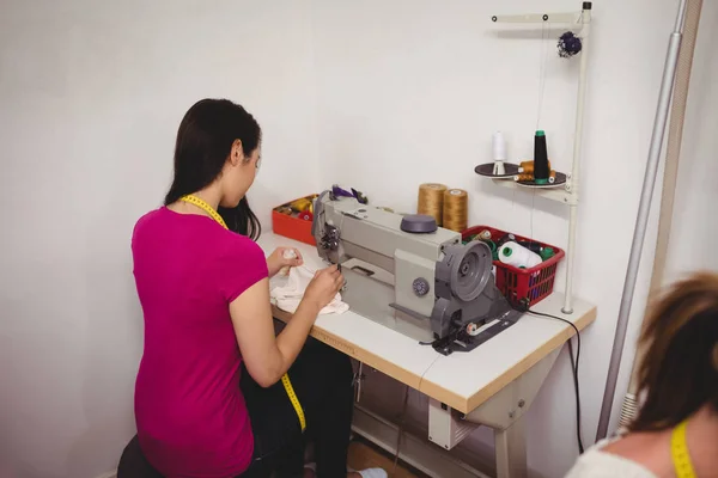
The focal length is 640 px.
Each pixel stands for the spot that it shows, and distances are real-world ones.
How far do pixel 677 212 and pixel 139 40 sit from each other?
5.22 feet

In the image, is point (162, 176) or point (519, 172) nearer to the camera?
point (519, 172)

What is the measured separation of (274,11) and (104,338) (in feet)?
4.17

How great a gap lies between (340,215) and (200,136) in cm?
45

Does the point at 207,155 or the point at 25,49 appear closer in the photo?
the point at 207,155

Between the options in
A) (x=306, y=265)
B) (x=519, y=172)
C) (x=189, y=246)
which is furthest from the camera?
(x=306, y=265)

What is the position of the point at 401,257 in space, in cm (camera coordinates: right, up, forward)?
(10, -5, 158)

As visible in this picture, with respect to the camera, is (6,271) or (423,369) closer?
(423,369)

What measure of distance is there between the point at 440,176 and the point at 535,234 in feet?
1.24

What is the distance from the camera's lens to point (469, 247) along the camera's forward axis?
4.89 ft

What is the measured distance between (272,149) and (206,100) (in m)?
0.87

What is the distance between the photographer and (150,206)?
211cm

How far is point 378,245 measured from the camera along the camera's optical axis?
64.6 inches

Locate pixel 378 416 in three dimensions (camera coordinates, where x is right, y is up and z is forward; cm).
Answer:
(8, -69, 248)

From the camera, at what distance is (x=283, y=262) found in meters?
1.95

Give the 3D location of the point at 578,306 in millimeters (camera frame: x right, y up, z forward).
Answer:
(613, -189, 1788)

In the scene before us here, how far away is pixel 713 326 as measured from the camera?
876 millimetres

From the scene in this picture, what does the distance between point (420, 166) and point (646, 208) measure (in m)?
0.87

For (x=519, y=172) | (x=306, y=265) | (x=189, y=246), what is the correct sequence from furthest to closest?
(x=306, y=265) > (x=519, y=172) > (x=189, y=246)

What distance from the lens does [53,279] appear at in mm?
1960

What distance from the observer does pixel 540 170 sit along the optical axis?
165 centimetres

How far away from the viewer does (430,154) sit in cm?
211

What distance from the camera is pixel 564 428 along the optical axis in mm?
2018
